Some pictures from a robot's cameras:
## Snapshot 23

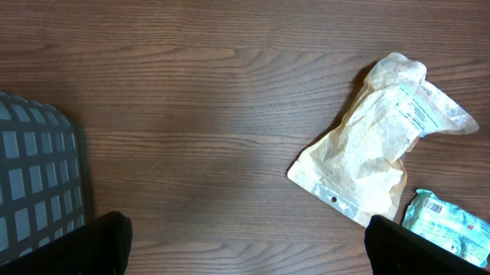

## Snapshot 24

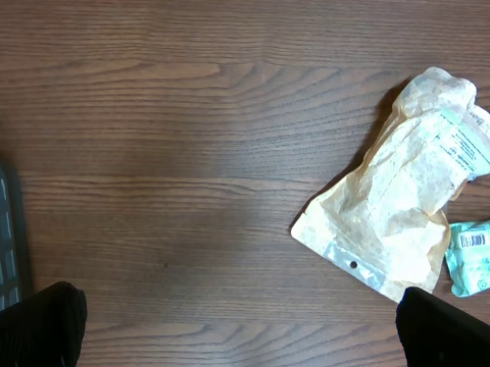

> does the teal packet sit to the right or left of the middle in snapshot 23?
right
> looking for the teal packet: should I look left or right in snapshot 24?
right
